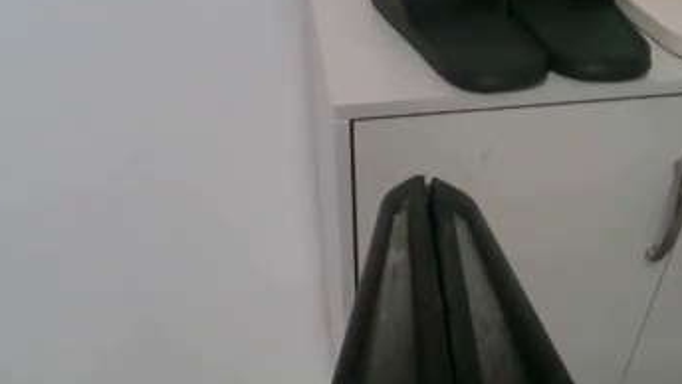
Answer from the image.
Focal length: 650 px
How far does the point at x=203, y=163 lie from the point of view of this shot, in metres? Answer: The point at x=203, y=163 sits about 0.775 metres away.
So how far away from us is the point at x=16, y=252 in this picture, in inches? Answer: Looks like 32.2 inches.
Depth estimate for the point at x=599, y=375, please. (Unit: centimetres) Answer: 62.5 centimetres.
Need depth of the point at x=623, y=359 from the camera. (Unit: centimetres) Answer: It's about 61.6 centimetres away.
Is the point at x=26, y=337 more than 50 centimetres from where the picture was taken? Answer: Yes
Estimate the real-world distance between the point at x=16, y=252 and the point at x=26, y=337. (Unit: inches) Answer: approx 6.1 inches
